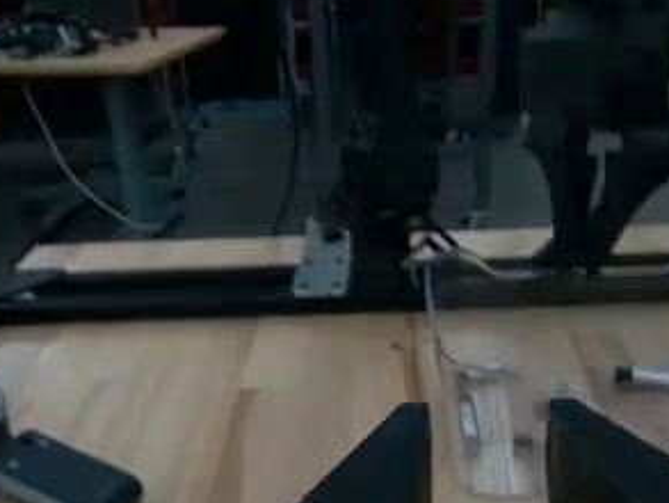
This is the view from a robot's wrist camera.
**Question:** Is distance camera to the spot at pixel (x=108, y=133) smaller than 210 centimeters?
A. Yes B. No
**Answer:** B

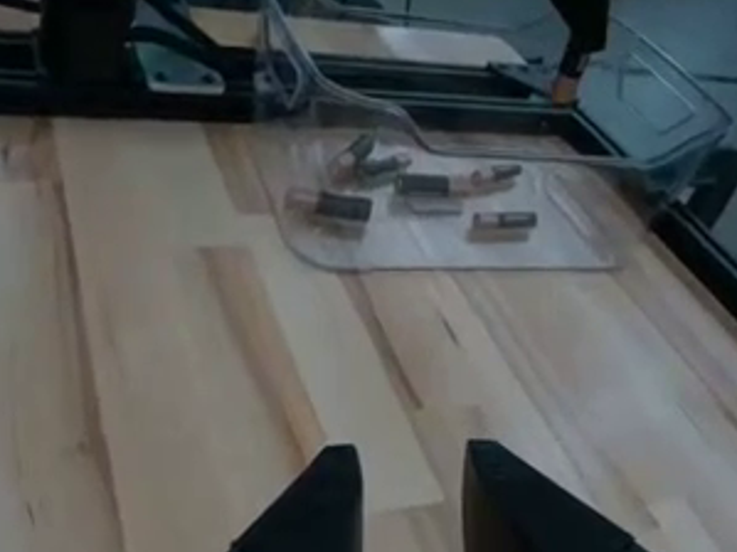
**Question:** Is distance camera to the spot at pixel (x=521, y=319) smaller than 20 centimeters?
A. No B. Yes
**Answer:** A

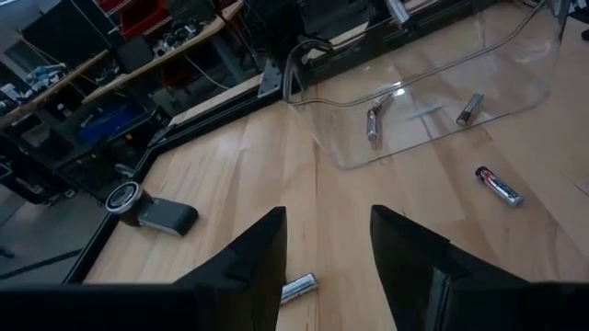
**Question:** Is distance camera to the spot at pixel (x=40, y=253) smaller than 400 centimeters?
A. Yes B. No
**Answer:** A

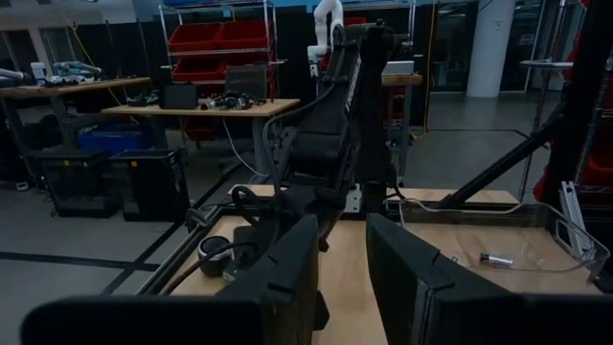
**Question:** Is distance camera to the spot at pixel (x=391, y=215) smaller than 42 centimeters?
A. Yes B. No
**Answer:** B

